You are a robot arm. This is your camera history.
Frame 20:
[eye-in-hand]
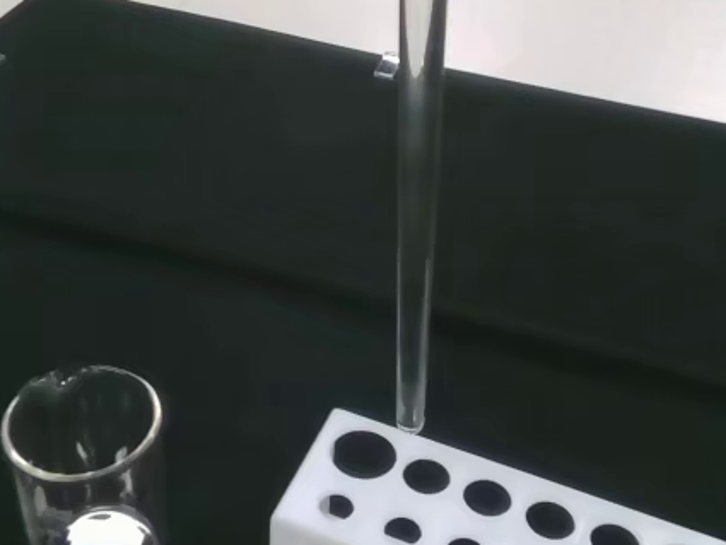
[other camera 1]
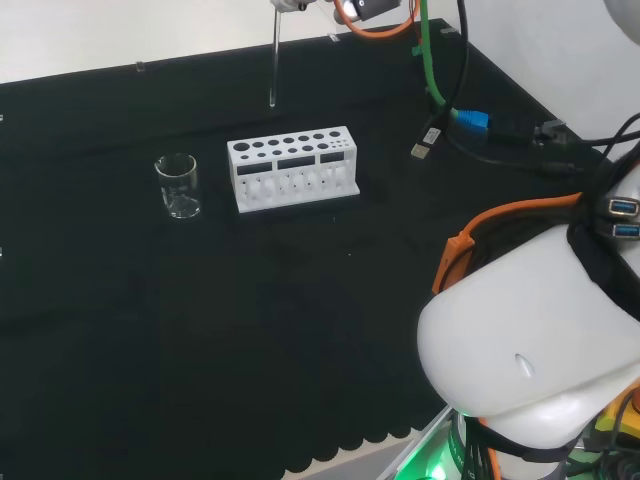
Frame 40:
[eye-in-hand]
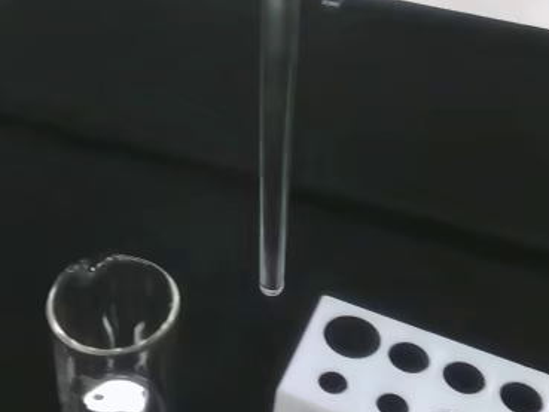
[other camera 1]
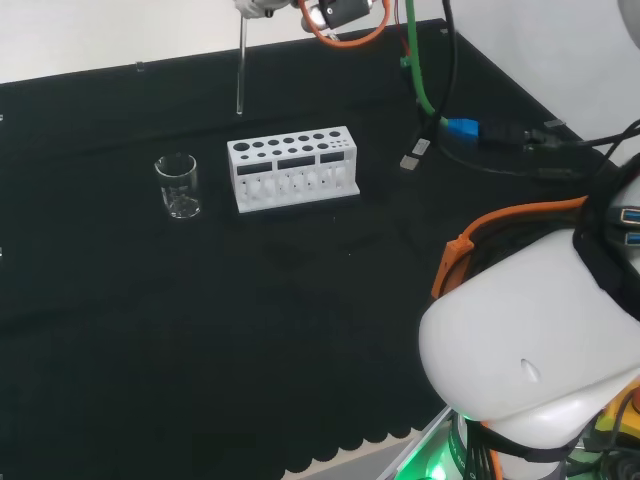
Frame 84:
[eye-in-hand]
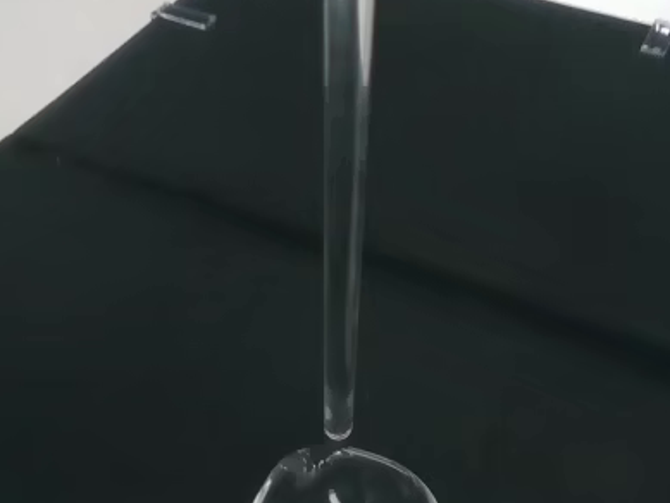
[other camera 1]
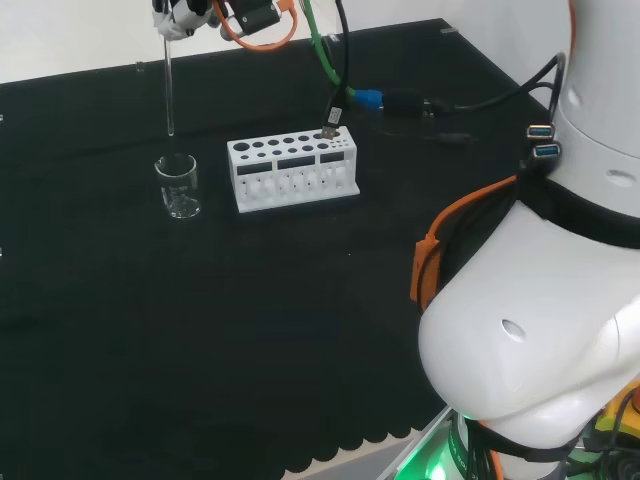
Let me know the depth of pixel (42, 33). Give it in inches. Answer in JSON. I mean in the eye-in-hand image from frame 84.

{"answer_in": 75.2}

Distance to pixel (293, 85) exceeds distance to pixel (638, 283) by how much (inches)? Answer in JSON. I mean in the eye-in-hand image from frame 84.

{"answer_in": 5.6}

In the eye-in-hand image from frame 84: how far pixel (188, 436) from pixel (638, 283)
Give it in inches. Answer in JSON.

{"answer_in": 10.4}

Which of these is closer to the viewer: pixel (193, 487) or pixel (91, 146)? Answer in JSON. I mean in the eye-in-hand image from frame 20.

{"answer": "pixel (193, 487)"}

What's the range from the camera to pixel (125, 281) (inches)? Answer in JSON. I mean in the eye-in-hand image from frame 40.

{"answer_in": 19.8}

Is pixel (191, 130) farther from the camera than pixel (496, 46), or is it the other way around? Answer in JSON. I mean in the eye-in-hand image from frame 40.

{"answer": "pixel (496, 46)"}

